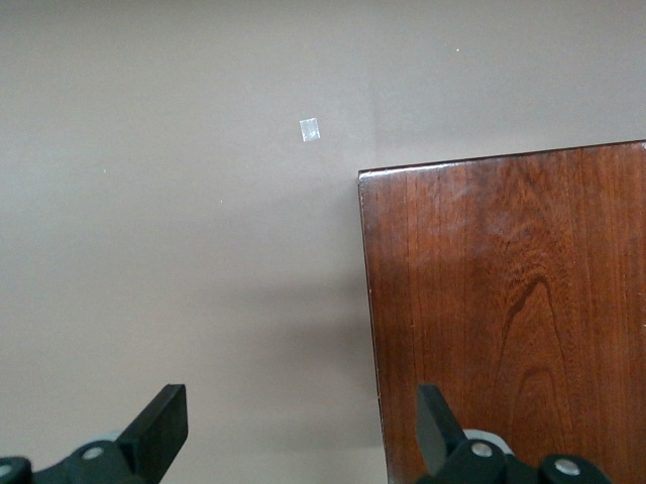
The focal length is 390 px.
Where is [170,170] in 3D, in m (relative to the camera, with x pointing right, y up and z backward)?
(-0.231, 0.112, -0.576)

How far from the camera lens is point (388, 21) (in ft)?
1.736

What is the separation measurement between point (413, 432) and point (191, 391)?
387 millimetres

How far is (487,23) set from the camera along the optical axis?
522mm

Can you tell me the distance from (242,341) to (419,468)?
0.320 meters

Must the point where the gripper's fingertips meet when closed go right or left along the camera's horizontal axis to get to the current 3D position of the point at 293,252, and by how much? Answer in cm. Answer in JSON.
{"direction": "left", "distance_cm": 3.8}

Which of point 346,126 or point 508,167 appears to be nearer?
point 508,167

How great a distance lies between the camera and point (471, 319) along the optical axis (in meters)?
0.369

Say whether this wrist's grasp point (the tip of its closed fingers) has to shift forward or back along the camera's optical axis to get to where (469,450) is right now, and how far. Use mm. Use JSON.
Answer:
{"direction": "back", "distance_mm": 60}

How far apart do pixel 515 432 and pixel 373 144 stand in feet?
1.274

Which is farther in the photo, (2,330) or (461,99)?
(2,330)

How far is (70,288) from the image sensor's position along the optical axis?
612 mm

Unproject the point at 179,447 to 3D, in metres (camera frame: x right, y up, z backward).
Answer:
(-0.054, -0.074, -0.142)

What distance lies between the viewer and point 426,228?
1.177 ft

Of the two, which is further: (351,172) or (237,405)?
(237,405)

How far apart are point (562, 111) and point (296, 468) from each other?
66.9cm

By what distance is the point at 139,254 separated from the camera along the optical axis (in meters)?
0.597

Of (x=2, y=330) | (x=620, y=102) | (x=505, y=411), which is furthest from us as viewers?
(x=2, y=330)

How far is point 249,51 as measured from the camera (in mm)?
546

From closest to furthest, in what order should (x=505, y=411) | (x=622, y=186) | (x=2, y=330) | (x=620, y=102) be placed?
1. (x=622, y=186)
2. (x=505, y=411)
3. (x=620, y=102)
4. (x=2, y=330)

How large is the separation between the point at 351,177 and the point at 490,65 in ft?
0.792

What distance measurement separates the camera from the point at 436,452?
122 mm

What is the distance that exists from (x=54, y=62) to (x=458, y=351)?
26.25 inches

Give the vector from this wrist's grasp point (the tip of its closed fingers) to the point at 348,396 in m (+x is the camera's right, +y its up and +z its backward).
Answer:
(0.046, -0.172, -0.444)

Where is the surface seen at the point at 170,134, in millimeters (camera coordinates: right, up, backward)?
(-228, 163, -569)

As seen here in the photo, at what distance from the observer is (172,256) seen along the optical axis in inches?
23.38

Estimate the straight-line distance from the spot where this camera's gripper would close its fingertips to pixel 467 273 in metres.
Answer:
0.247
